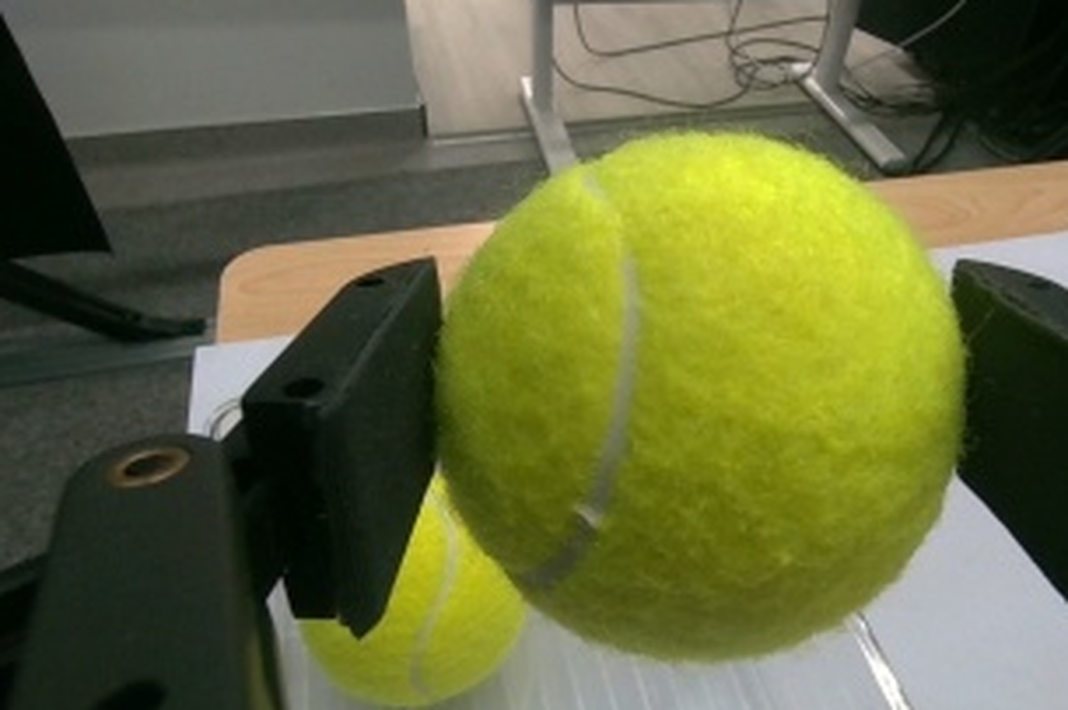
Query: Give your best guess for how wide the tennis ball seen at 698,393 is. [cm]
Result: ~6.6 centimeters.
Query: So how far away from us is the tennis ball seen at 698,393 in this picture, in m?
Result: ~0.081 meters.
